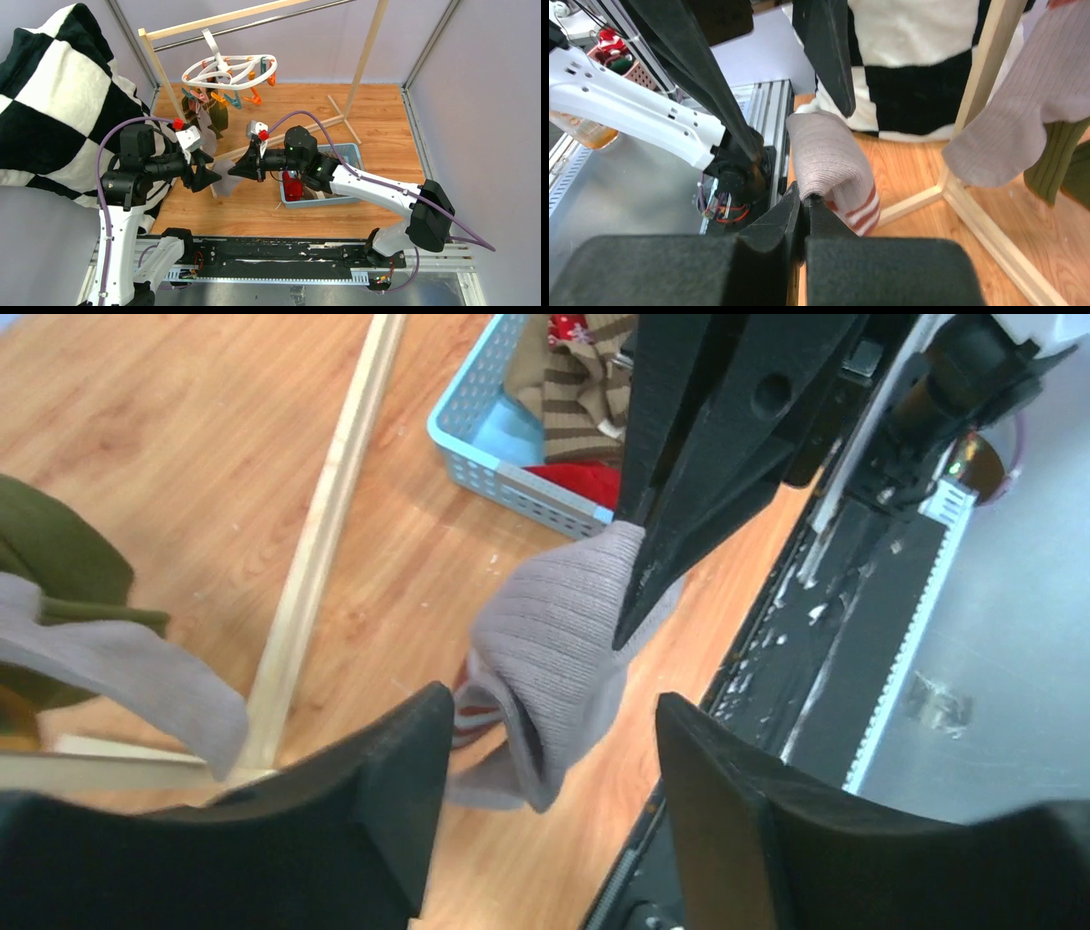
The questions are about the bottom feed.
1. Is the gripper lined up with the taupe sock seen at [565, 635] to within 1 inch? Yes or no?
Yes.
